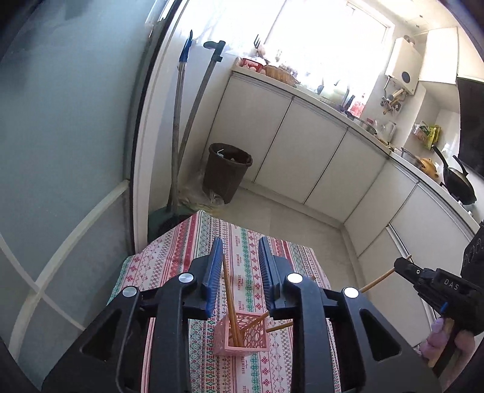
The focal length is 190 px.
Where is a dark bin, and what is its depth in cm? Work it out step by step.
Pixel: (224, 172)
Endpoints: (207, 163), (241, 180)
Apparent size = √((241 − 207)² + (180 − 163)²) = 38 px
Actual size ≈ 21.2 cm
Depth = focal length × actual size ÷ apparent size = 190 × 21.2 ÷ 38 = 106.0 cm
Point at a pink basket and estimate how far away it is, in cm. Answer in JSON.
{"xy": [256, 337], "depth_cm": 27.3}
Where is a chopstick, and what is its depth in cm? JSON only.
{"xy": [232, 315], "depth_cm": 26.7}
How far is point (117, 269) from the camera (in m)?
0.35
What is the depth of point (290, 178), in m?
1.23
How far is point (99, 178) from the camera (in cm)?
21.9
